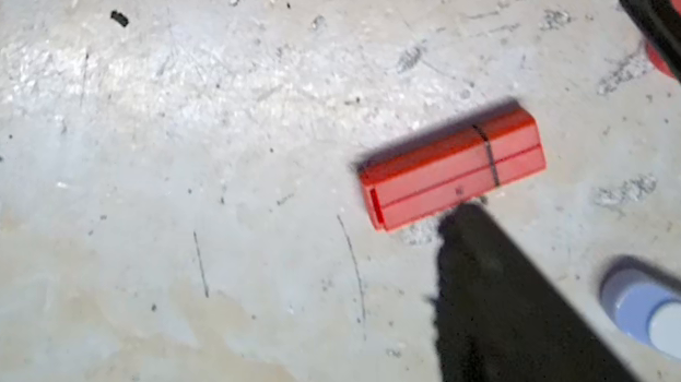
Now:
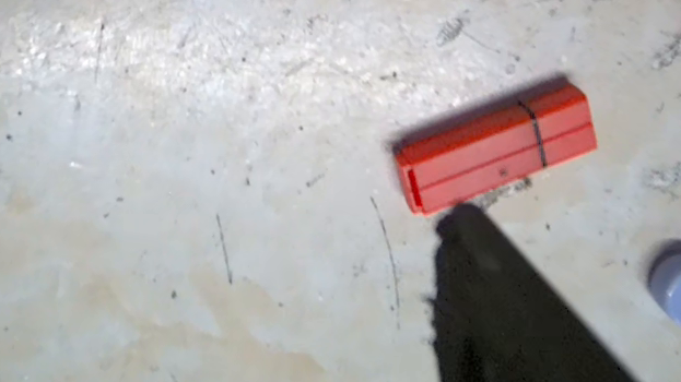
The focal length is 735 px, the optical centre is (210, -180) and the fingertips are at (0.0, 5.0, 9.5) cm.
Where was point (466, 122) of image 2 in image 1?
[424, 144]
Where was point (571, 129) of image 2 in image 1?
[521, 150]
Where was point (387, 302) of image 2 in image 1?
[354, 315]
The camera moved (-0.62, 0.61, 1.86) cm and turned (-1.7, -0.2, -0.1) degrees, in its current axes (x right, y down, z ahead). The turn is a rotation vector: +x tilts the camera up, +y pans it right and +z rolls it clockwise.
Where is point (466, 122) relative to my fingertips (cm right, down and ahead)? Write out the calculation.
Same point in image 1: (424, 144)
Lens distortion: small
Corrected for the turn = (424, 144) rotated by (1.7, 0.2, 0.1) degrees = (424, 119)
Parallax in x = 424 - 466 = -42 px
Pixels from centre = 424 - 210 = 214 px
Depth = (focal length * move right - pixels from centre * move ahead) / parallax = (735 * (-0.62) - 214 * 1.86) / (-42) = (-455.7 - 398.04) / (-42) = -853.74 / (-42) = 20.3 cm
Right of the camera ~ 7.1 cm
Down from the camera ~ 7.8 cm
From the fingertips = (right, down, depth) - fingertips = (7.1, 7.8, 20.3) - (0.0, 5.0, 9.5) = (7.1, 2.8, 10.8) cm
Would the fingertips close on that exact spot? no
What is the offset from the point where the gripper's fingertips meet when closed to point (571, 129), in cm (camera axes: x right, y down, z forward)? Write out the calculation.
Same point in image 1: (521, 150)
Lens distortion: small
Corrected for the turn = (521, 150) rotated by (1.7, 0.2, 0.1) degrees = (519, 125)
Parallax in x = 519 - 571 = -52 px
Pixels from centre = 519 - 210 = 309 px
Depth = (focal length * move right - pixels from centre * move ahead) / parallax = (735 * (-0.62) - 309 * 1.86) / (-52) = (-455.7 - 574.74) / (-52) = -1030.44 / (-52) = 19.8 cm
Right of the camera ~ 9.8 cm
Down from the camera ~ 7.8 cm
From the fingertips = (right, down, depth) - fingertips = (9.8, 7.8, 19.8) - (0.0, 5.0, 9.5) = (9.8, 2.8, 10.3) cm
Would the fingertips close on that exact spot? no
